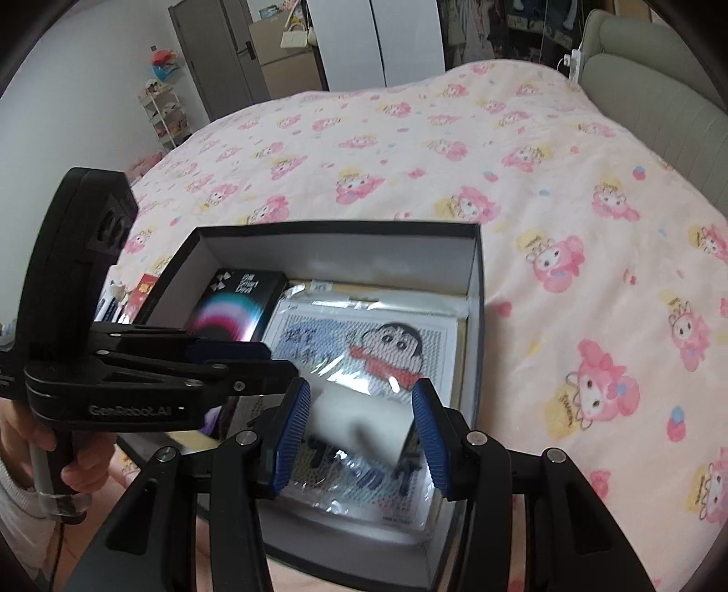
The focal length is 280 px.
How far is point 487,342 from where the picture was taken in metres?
0.230

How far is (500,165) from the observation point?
0.387 m

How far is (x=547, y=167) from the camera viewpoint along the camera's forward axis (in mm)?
330

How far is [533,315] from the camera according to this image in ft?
0.745

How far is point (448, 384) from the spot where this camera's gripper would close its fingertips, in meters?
0.094

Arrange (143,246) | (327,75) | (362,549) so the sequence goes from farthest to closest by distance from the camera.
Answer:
(327,75), (143,246), (362,549)

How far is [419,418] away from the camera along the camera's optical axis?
0.101 meters

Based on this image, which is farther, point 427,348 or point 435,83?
point 435,83

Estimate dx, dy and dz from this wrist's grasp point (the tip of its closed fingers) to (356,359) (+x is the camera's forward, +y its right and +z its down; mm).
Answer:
(90, -3, 2)

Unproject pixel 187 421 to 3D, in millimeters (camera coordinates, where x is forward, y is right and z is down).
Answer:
(80, -61, 39)

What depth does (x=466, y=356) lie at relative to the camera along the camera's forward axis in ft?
0.678

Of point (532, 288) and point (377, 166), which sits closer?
point (532, 288)

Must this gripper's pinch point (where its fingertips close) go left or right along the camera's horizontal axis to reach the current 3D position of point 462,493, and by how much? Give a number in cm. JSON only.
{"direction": "right", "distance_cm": 2.7}

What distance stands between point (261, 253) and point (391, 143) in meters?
0.405

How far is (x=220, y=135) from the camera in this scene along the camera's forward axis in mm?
793

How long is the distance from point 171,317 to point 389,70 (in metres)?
1.852

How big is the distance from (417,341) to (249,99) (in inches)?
114.11

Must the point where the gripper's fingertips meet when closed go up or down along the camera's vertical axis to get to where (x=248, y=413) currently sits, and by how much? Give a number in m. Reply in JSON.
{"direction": "down", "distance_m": 0.049}

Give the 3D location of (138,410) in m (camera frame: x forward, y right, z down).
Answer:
(0.068, -0.074, 0.033)

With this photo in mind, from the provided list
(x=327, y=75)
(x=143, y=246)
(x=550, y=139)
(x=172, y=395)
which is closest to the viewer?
(x=172, y=395)

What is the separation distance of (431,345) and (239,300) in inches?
7.79

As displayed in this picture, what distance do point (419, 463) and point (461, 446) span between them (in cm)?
11.7

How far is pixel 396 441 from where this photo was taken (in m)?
0.140

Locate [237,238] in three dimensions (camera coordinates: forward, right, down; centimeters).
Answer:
(26.6, -12.7, -7.5)

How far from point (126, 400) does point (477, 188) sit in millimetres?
446

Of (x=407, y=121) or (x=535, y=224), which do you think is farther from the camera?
(x=407, y=121)

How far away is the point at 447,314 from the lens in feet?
0.768
